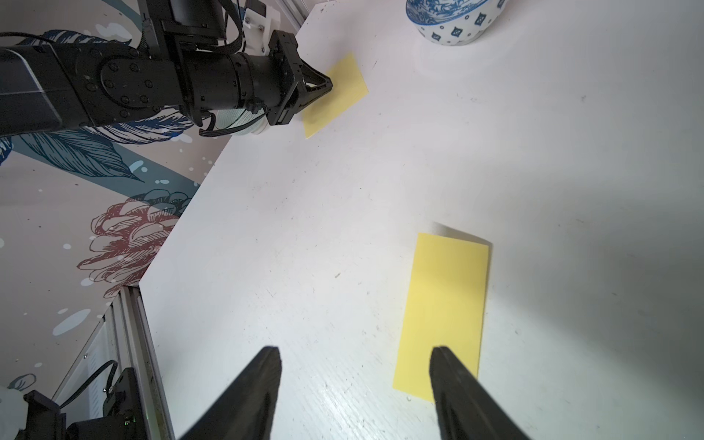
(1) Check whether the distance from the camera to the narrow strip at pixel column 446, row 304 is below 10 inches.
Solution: Yes.
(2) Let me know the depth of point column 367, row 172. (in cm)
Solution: 31 centimeters.
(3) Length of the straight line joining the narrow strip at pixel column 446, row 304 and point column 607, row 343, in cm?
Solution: 10 centimeters.
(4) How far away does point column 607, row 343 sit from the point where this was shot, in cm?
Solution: 16 centimeters.
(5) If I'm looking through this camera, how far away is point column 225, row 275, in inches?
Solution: 15 inches.
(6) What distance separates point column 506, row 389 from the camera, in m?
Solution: 0.17 meters.
